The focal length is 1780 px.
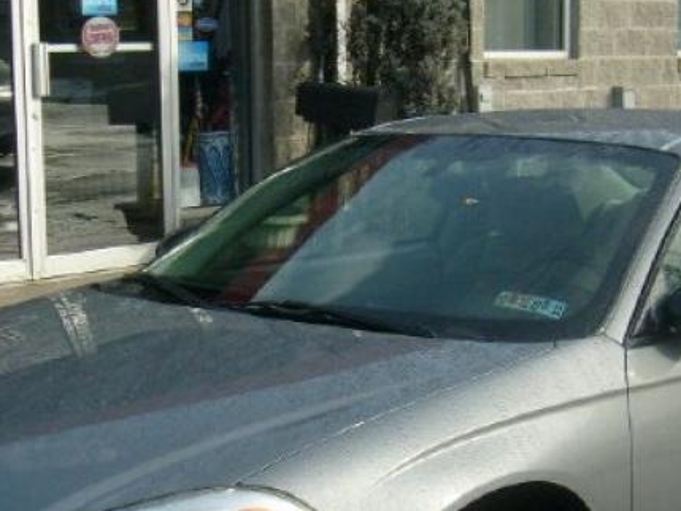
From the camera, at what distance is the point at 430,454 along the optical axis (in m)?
3.64

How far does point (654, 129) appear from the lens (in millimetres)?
4989

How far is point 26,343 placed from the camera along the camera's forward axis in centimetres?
444

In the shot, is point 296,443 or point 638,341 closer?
point 296,443

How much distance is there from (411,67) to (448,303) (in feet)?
23.2

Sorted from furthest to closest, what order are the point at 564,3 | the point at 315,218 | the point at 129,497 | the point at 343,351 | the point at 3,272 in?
the point at 564,3 → the point at 3,272 → the point at 315,218 → the point at 343,351 → the point at 129,497

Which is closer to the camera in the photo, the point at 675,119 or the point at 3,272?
the point at 675,119

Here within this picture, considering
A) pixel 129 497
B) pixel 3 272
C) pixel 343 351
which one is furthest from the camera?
pixel 3 272

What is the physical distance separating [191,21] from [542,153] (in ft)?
20.9

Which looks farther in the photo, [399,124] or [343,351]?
[399,124]

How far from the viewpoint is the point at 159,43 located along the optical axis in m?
10.7

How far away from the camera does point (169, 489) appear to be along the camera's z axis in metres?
3.42

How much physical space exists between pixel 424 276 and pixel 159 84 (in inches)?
252

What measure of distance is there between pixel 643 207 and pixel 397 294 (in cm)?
67

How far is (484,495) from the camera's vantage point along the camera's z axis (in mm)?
3700

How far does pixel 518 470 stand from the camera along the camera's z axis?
3761 mm

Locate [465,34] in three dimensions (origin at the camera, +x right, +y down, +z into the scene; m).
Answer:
(0.82, -1.45, 11.81)

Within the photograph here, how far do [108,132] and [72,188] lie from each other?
0.41m

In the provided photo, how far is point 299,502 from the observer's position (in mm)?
3424

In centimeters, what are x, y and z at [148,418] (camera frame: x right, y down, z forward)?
(-40, 34, 373)

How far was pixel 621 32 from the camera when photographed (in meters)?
13.9

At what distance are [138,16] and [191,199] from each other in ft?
3.92

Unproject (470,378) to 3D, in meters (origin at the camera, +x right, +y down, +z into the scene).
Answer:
(0.29, 0.27, 3.90)
